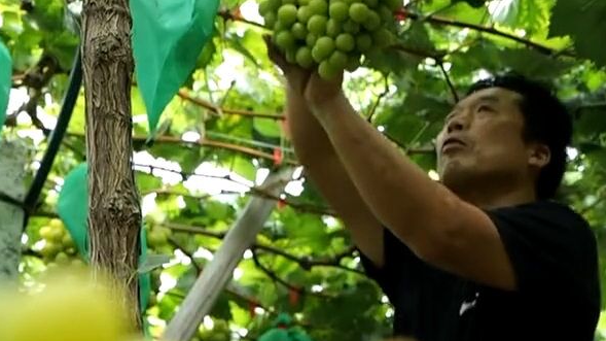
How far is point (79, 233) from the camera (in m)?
2.738
